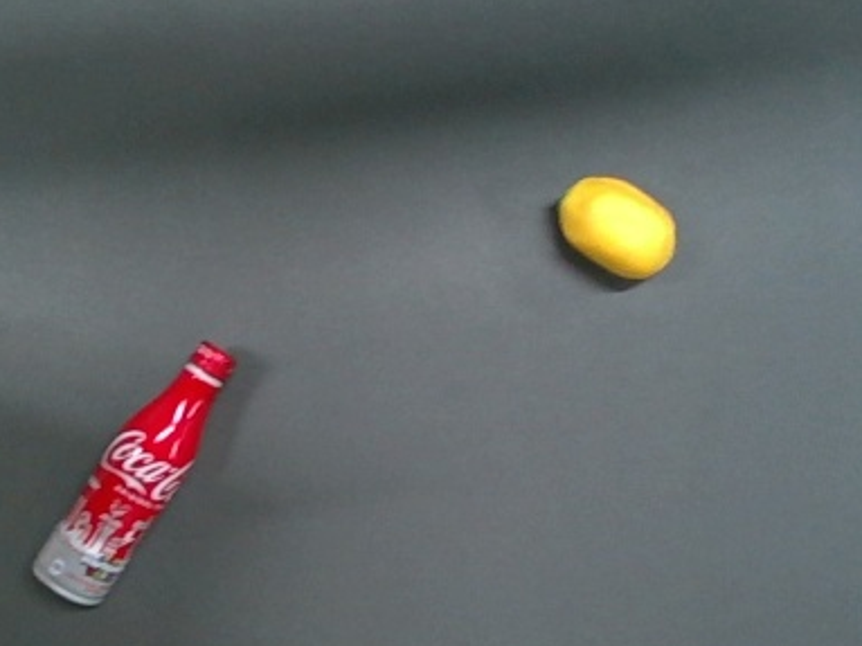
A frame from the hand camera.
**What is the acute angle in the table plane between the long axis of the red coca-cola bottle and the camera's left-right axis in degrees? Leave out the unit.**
56

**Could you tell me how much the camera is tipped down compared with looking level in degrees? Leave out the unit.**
83

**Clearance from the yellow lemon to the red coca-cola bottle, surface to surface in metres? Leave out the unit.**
0.232

